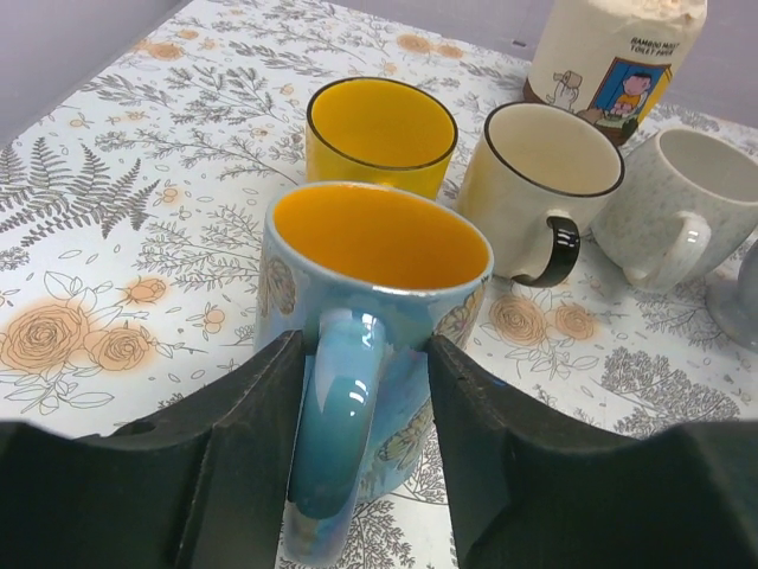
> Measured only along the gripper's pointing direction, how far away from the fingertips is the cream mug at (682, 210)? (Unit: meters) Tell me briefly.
The axial distance from the jaws to the cream mug at (682, 210) is 0.137 m.
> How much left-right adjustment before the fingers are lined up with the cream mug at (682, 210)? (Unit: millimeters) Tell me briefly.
Measured left/right from the fingertips, the cream mug at (682, 210) sits 193 mm right.
